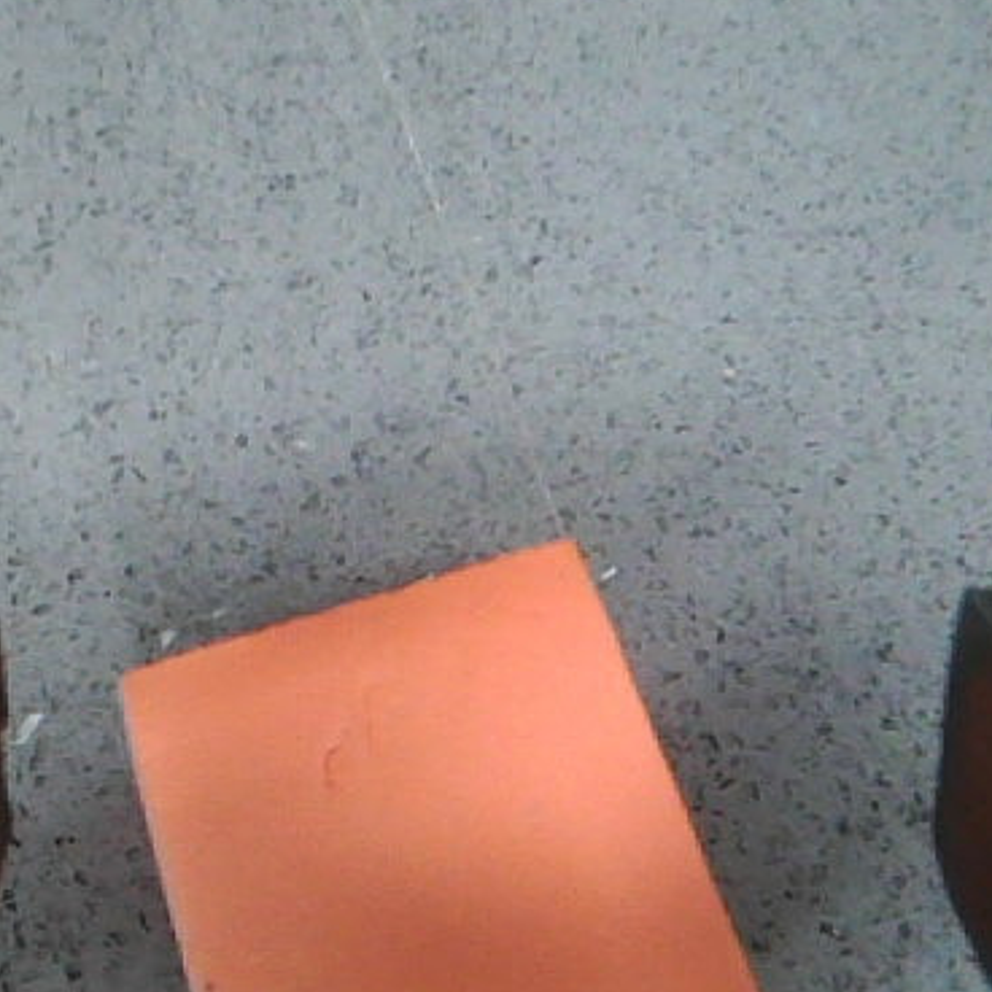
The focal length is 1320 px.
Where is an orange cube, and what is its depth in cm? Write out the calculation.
Pixel: (443, 893)
Edge pixels: (181, 944), (677, 795)
Apparent span = sqrt((677 - 181)^2 + (944 - 795)^2) = 518 px
Actual span ≈ 5.8 cm
Distance from the camera = focal length * actual span / apparent span = 1320 * 5.8 / 518 = 14.8 cm
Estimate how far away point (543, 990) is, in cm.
14.5
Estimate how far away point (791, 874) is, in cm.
21.6
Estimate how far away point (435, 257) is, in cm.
26.0
